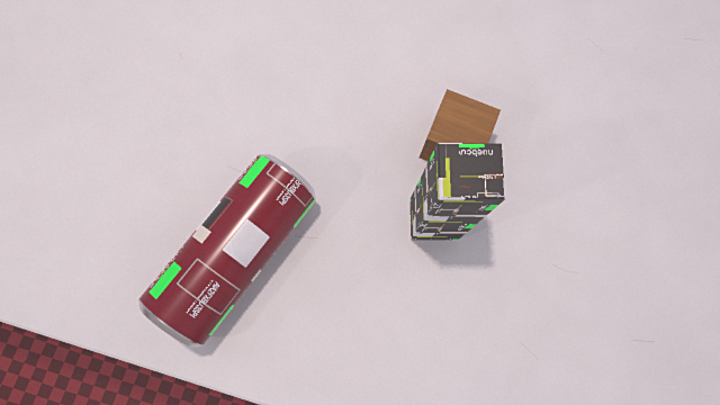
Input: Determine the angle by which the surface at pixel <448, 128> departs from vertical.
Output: 90°
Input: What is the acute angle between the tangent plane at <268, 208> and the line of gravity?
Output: 69°
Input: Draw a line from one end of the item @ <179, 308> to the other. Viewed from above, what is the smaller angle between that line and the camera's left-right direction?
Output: 54°
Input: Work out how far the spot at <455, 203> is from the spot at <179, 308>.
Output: 18.5 cm
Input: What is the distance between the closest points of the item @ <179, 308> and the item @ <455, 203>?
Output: 7.1 cm
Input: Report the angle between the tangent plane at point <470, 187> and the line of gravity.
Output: 90°
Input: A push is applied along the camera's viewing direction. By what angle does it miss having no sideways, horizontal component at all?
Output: 14°
